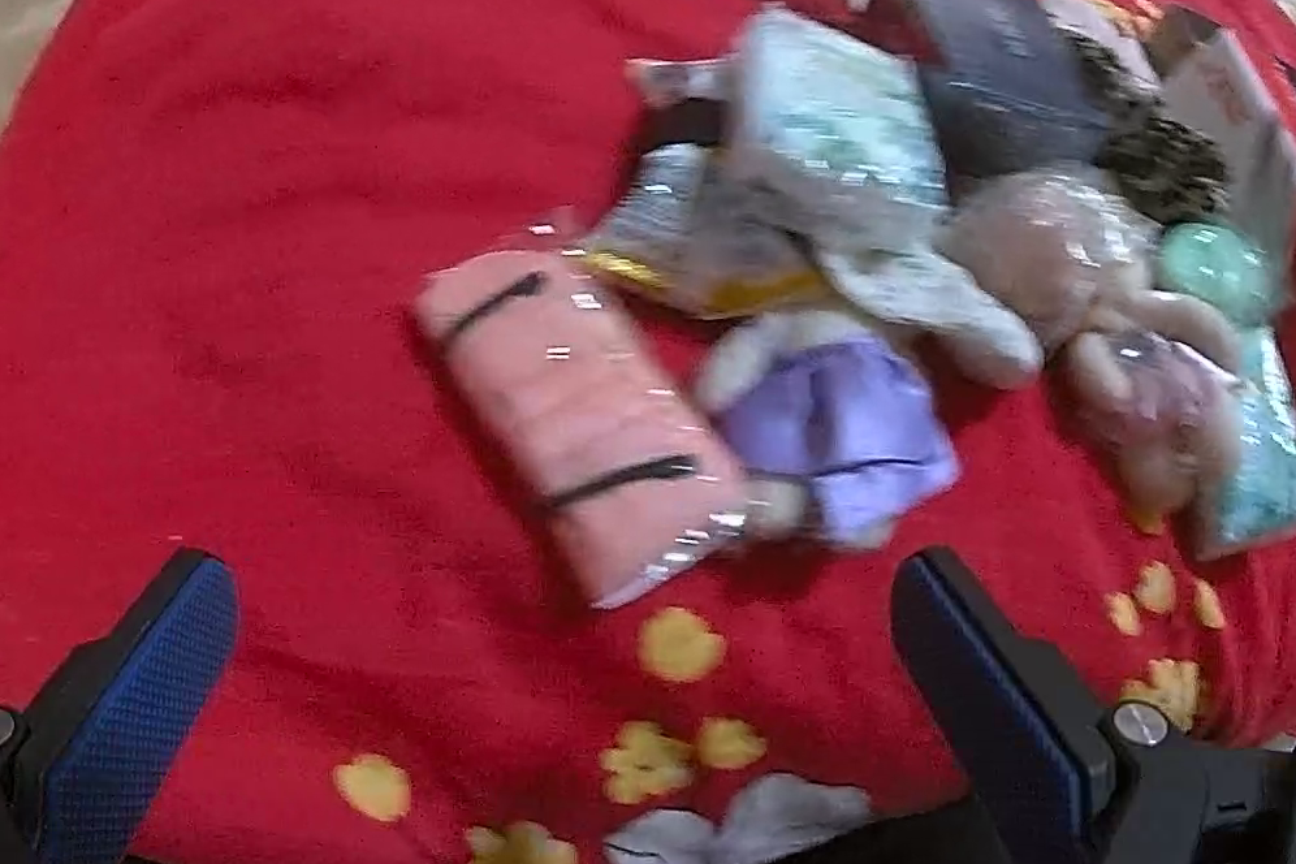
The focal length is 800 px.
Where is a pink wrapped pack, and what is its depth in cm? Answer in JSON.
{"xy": [579, 419], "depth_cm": 17.6}
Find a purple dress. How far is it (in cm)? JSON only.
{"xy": [839, 419], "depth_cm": 17.5}
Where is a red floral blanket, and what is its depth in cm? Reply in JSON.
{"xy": [267, 146], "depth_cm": 22.2}
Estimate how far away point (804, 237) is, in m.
0.20
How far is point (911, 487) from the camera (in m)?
0.17
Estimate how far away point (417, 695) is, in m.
0.16
